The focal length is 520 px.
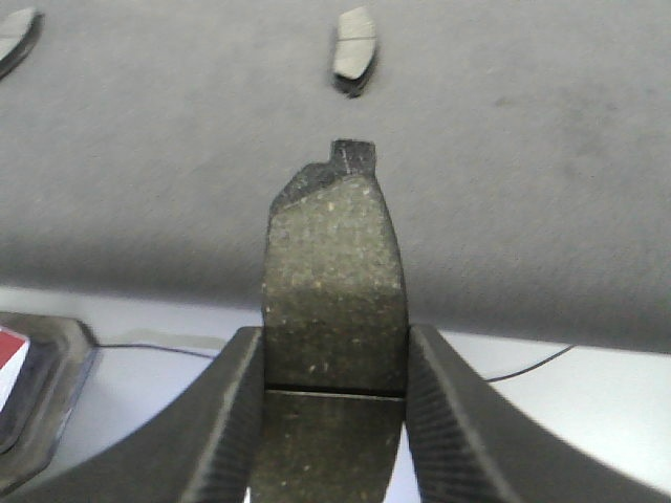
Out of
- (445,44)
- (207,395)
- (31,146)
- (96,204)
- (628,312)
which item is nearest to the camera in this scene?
(207,395)

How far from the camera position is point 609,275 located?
0.332 metres

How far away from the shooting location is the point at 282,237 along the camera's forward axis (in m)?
0.115

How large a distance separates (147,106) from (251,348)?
15.51 inches

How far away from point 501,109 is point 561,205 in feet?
0.328

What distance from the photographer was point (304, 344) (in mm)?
115

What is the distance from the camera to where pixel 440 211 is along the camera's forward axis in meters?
0.363

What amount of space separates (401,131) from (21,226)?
29.2 cm

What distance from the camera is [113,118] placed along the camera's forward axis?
0.440 m

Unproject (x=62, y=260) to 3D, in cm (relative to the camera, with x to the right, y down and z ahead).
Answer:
(-19.2, 1.8, 36.7)

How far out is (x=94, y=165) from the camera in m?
0.412

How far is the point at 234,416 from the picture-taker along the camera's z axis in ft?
0.279

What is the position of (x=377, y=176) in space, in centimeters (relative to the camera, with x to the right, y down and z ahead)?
(3.1, -4.4, 38.4)

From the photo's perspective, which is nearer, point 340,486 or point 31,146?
point 340,486

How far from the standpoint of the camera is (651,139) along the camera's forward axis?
1.273 ft

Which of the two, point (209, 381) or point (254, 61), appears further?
point (254, 61)

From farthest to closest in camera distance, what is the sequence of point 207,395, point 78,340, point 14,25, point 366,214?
point 78,340 → point 14,25 → point 366,214 → point 207,395

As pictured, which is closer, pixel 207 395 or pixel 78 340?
pixel 207 395

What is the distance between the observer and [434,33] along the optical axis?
18.74 inches

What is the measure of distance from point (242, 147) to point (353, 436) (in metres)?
0.326

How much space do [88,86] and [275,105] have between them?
174 mm

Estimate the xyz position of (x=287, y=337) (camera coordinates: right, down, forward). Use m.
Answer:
(-0.011, 0.023, 0.115)

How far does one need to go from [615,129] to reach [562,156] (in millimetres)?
52
